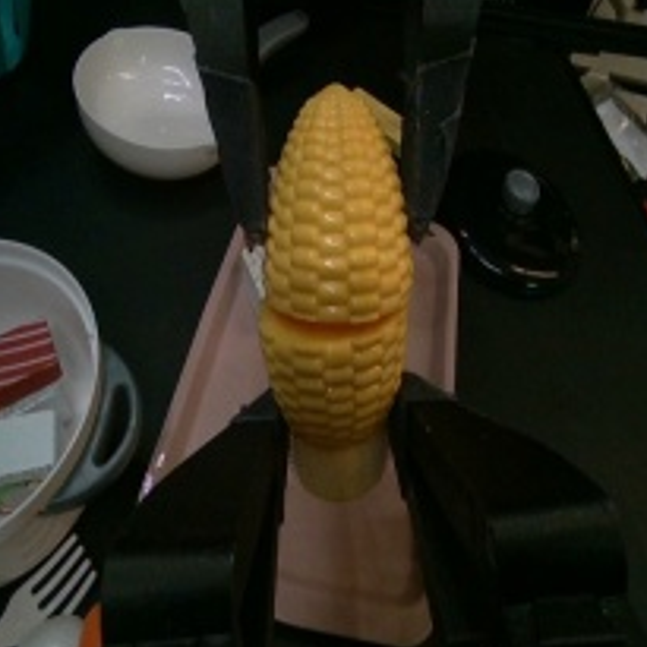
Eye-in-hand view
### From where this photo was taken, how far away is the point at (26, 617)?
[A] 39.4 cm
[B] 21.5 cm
[B]

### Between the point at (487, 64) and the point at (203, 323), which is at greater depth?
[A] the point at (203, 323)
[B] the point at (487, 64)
[B]

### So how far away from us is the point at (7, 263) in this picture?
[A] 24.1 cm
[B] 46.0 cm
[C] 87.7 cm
[A]

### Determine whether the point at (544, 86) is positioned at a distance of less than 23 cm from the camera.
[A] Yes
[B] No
[B]

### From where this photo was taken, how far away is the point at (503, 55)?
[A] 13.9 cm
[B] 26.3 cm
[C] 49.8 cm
[C]

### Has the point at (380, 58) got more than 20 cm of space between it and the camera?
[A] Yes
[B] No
[A]

